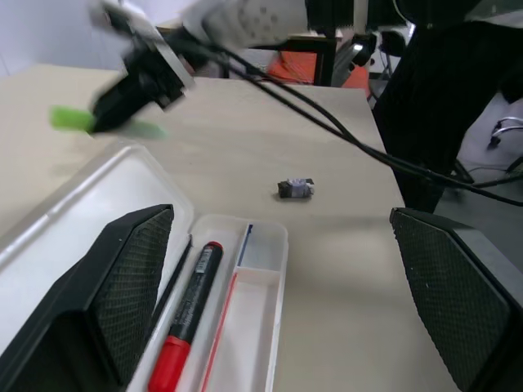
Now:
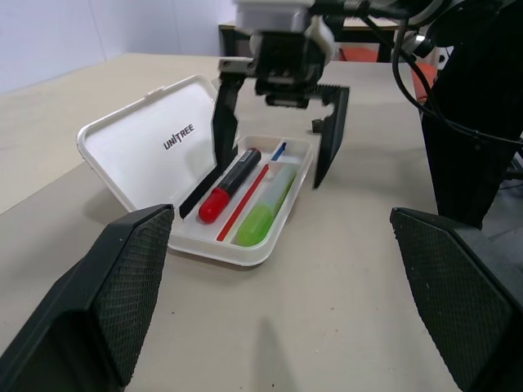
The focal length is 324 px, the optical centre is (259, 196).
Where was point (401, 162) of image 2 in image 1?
[377, 236]
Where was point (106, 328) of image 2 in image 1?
on the gripper
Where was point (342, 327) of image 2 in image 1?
out of view
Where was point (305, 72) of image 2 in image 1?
moved
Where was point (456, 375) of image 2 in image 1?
on the gripper
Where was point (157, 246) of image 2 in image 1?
on the gripper
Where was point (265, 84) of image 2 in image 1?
moved
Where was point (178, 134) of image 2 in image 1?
hidden
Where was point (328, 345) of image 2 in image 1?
out of view
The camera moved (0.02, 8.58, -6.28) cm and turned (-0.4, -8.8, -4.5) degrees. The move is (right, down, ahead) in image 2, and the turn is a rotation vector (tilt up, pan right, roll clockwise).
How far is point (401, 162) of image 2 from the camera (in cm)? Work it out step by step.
Match in image 1: (377, 236)
Lens distortion: small
Corrected for the turn = (377, 236) rotated by (0.4, 8.8, 4.5) degrees = (433, 248)
Parallax in y = 248 − 162 = 86 px
Pixels from centre = 248 − 196 = 52 px
Depth = (focal length × move down − pixels from centre × move ahead) / parallax = (324 × 8.58 − 52 × (-6.28)) / 86 = (2779.92 − (-326.56)) / 86 = 3106.48 / 86 = 36.1 cm
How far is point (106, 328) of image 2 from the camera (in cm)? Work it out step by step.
Match in image 1: it moves with the camera, so can't triangulate
Estimated depth ≈ 6.0 cm
